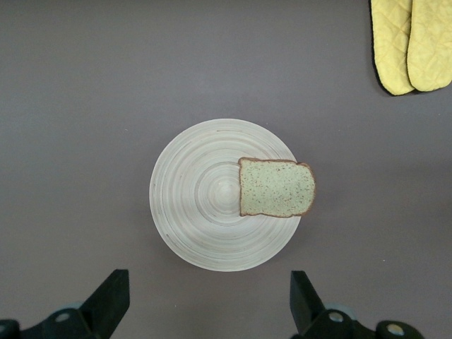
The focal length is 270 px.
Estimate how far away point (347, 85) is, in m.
0.536
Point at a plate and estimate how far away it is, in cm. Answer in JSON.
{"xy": [193, 187], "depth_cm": 54.9}
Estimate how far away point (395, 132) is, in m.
0.543
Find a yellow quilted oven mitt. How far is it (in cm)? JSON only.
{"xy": [391, 14], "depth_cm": 51.7}
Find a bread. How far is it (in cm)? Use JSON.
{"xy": [277, 187], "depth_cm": 51.5}
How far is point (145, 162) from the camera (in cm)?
55.3
